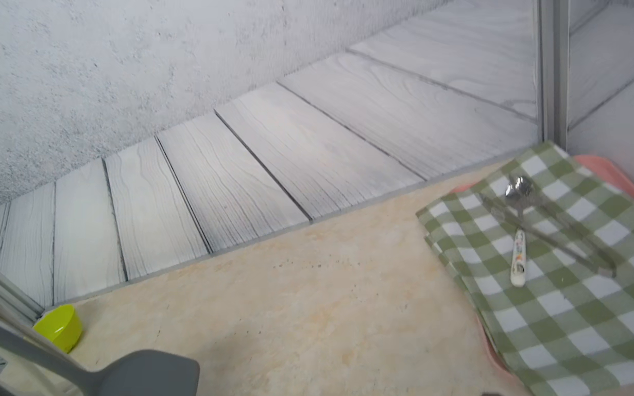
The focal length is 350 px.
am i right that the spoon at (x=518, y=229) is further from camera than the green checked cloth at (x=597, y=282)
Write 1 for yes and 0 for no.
1
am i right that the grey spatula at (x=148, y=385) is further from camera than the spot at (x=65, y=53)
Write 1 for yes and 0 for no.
0
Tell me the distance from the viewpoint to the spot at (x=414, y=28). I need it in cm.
51.0
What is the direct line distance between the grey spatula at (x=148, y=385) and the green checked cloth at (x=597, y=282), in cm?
45.1
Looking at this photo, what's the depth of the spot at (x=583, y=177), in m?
0.436
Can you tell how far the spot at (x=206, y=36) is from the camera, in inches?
21.1
